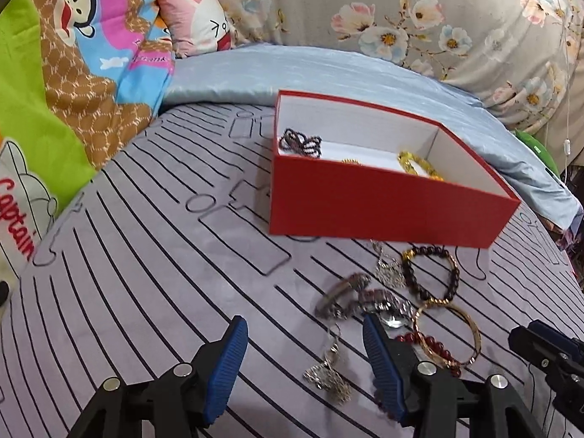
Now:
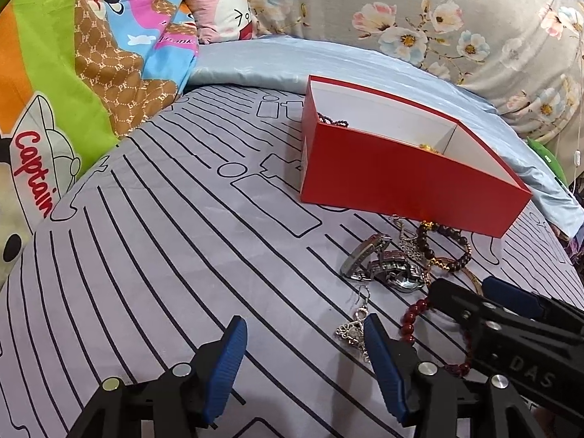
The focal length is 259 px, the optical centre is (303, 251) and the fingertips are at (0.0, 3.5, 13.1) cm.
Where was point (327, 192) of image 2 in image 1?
[295, 223]
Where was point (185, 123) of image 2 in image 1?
[156, 151]
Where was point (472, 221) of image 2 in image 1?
[456, 234]
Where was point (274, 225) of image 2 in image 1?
[241, 263]
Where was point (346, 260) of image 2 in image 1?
[320, 299]
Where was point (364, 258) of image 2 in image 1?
[340, 296]
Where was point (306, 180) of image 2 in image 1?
[273, 212]
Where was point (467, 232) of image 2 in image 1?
[450, 247]
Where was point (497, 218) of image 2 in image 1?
[484, 226]
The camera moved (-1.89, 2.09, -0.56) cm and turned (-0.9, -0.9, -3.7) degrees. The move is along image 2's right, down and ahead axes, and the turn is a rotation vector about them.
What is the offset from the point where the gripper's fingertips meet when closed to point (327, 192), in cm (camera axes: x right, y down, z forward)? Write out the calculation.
Same point in image 1: (295, 223)
Lens distortion: small
Without the rotation = (295, 223) rotated by (0.9, 0.9, 3.7) degrees = (301, 219)
Shift in y = 219 - 192 = 27 px
Pixels from centre = 219 - 251 = -32 px
Depth = (focal length · move down - pixels from centre · move ahead) / shift = (259 · 2.09 - (-32) · (-0.56)) / 27 = (541.31 - 17.92) / 27 = 523.39 / 27 = 19.4 cm
Right of the camera = (x - centre x) · depth / focal length = (327 - 303) · 19.4 / 259 = 1.8 cm
Down from the camera = (y - centre y) · depth / focal length = (192 - 251) · 19.4 / 259 = -4.4 cm
From the fingertips = (right, down, depth) - fingertips = (1.8, -4.4, 19.4) - (0.0, 3.5, 13.1) = (1.8, -7.9, 6.3) cm
Would the fingertips close on that exact spot? no
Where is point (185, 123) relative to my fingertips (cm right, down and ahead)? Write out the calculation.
Same point in image 1: (156, 151)
Lens distortion: too large to triangulate
Estimated depth ≈ 25.8 cm
Right of the camera ≈ -14.1 cm
Down from the camera ≈ -15.3 cm
From the fingertips = (right, down, depth) - fingertips = (-14.1, -15.3, 25.8) - (0.0, 3.5, 13.1) = (-14.1, -18.8, 12.7) cm
Would the fingertips close on that exact spot? no
